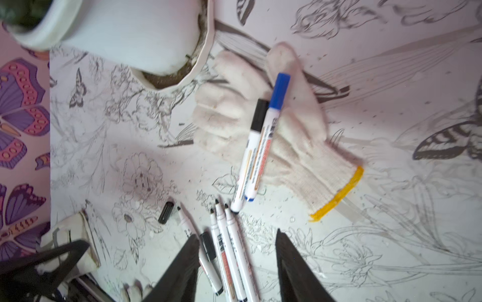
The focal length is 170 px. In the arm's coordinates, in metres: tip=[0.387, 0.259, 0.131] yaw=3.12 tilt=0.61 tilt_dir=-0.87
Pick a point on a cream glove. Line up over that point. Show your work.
Cream glove: pixel (305, 166)
Where the gripper would land: (279, 192)
Gap right in the image ≈ 0.029 m
Gap up in the image ≈ 0.032 m
Image right, in the arm's axes = (cos(yaw), sin(yaw)) = (cos(3.12), sin(3.12)) = (-1.000, 0.022)
Image up, in the arm's axes = (-sin(yaw), cos(yaw)) = (-0.022, -1.000)
Move = gap right × image right + gap up × image up = 0.029 × (-1.000, 0.022) + 0.032 × (-0.022, -1.000) = (-0.030, -0.031) m
New position = tip + move = (0.387, 0.259) + (-0.030, -0.031) = (0.357, 0.228) m
Length of the move = √((-0.030)² + (-0.031)²) = 0.043 m
Lined up before moving (within 0.02 m)? 0.043 ≥ 0.02, so no
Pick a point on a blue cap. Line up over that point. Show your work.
Blue cap: pixel (283, 78)
Where the gripper would land: (279, 192)
Gap right in the image ≈ 0.008 m
Gap up in the image ≈ 0.116 m
Image right, in the arm's axes = (cos(yaw), sin(yaw)) = (cos(3.12), sin(3.12)) = (-1.000, 0.022)
Image up, in the arm's axes = (-sin(yaw), cos(yaw)) = (-0.022, -1.000)
Move = gap right × image right + gap up × image up = 0.008 × (-1.000, 0.022) + 0.116 × (-0.022, -1.000) = (-0.011, -0.116) m
New position = tip + move = (0.387, 0.259) + (-0.011, -0.116) = (0.376, 0.143) m
Length of the move = √((-0.011)² + (-0.116)²) = 0.117 m
Lined up before moving (within 0.02 m)? 0.117 ≥ 0.02, so no
